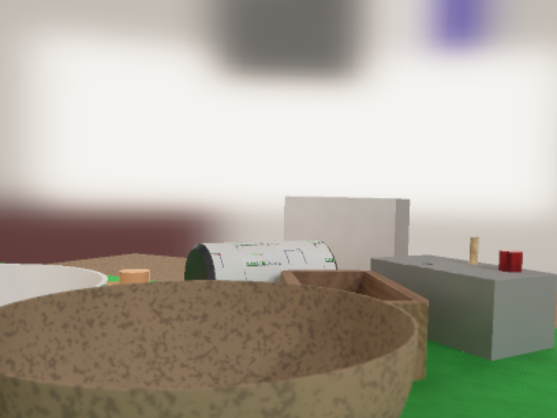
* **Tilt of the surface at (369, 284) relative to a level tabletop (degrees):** 89
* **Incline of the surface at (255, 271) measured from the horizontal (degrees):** 67
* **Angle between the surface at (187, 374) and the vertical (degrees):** 43
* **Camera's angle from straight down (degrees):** 88
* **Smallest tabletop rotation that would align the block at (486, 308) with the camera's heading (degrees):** 29
